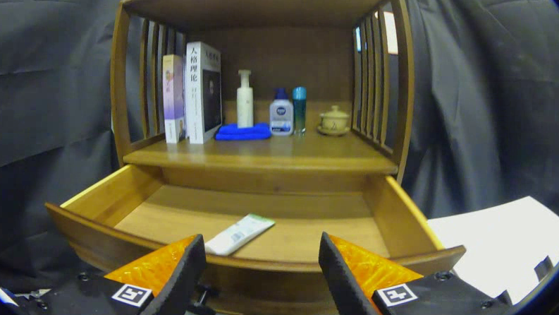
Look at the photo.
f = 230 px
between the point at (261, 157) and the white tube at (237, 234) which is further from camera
The point at (261, 157).
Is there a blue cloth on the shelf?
Yes, there is.
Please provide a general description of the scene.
A wooden cabinet with slatted sides stands before dark draped fabric, with books, several bottles, a blue cloth and a small lidded pot on its shelf. Below the shelf, a drawer is pulled out and holds a white and green tube. Two gripper fingers with orange inner surfaces are visible in the foreground.
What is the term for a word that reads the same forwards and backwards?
A palindrome.
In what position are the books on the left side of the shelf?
The books are standing upright.
